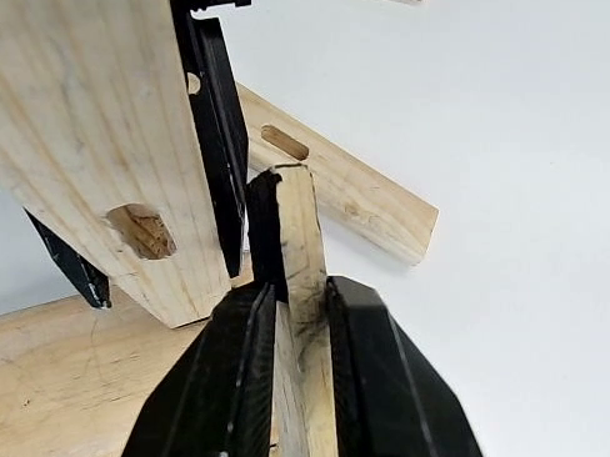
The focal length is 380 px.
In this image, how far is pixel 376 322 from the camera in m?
0.072

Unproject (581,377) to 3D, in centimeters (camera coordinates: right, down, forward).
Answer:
(19.3, 10.4, 25.6)

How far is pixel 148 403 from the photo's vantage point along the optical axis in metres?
0.062

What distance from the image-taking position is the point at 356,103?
0.272 metres

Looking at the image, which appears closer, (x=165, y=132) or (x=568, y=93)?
(x=165, y=132)

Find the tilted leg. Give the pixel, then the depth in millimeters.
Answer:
(73, 130), 66 millimeters

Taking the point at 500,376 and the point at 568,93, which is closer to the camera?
the point at 500,376

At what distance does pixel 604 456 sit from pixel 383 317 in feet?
0.958

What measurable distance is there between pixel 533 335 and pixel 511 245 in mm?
64

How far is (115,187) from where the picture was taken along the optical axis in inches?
3.22

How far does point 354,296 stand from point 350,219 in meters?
0.158

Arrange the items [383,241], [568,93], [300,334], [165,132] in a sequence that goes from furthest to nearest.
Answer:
[568,93]
[383,241]
[300,334]
[165,132]

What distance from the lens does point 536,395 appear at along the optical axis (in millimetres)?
248

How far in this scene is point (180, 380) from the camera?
6.4 cm

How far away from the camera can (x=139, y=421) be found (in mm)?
59

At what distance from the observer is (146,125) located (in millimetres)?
70

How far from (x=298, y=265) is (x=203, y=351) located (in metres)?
0.036

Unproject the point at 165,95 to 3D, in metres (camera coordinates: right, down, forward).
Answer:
(-0.023, -0.022, 0.066)
